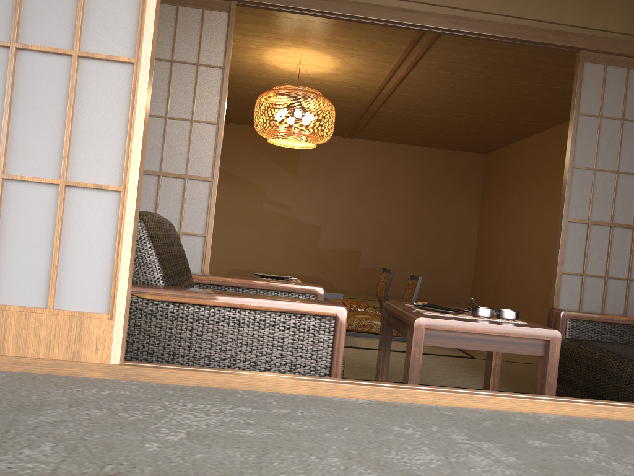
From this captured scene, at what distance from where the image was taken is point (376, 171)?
29.4 ft

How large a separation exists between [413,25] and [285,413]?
2.46 metres

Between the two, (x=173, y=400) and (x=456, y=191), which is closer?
(x=173, y=400)

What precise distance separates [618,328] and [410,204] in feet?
21.2

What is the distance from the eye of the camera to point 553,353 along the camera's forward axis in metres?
1.96

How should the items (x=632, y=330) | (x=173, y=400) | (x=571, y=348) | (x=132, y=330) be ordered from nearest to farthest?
1. (x=173, y=400)
2. (x=132, y=330)
3. (x=571, y=348)
4. (x=632, y=330)

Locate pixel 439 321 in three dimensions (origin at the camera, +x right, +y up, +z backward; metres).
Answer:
(0.43, -0.26, -1.92)

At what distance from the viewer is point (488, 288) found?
27.6ft

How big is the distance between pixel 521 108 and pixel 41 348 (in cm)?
612

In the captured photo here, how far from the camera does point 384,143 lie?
8.95 metres

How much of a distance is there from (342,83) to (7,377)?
538 cm

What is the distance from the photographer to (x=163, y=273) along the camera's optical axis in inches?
73.1

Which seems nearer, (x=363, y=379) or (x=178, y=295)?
(x=178, y=295)

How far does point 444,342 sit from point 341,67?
162 inches

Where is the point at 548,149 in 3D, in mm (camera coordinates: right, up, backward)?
(2948, 1265, -6999)

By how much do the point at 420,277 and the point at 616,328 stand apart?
1.97 m

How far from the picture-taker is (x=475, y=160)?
29.8 ft

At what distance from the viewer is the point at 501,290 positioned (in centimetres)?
794

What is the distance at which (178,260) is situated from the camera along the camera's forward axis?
2157 mm

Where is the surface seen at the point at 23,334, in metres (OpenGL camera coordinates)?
(-0.64, -0.19, -1.20)

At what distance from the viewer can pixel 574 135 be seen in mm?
3033

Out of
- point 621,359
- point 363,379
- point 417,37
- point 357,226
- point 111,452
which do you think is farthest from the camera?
point 357,226
